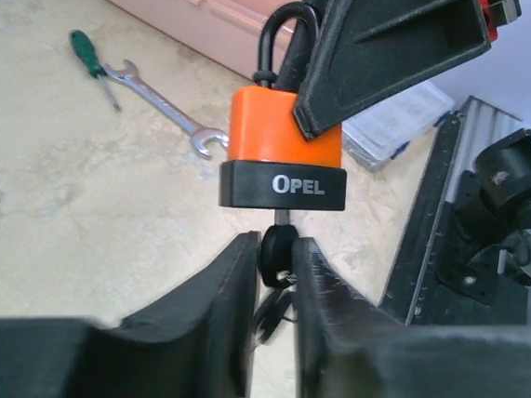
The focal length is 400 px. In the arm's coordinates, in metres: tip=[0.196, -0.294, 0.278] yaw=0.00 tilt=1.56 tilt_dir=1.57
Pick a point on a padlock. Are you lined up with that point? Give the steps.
Padlock: pixel (281, 172)
Where the gripper would land if lowered straight down: (275, 243)
Offset right in the picture ≈ -0.003 m
Offset up in the picture ≈ 0.010 m
Picture right, in the arm's axes = (cos(yaw), sin(yaw)) = (cos(0.00), sin(0.00)) = (1.000, 0.000)
Picture up, in the arm's axes = (-sin(yaw), cos(yaw)) = (0.000, 1.000)
Move = offset right · picture right + offset up · picture up = -0.003 · (1.000, 0.000) + 0.010 · (0.000, 1.000) = (-0.003, 0.010) m
Goal = tip + move = (0.196, -0.294) + (-0.003, 0.010) = (0.193, -0.284) m
Length of the move = √((-0.003)² + 0.010²) = 0.010 m
Lined up (within 0.02 m)? 0.010 < 0.02, so yes
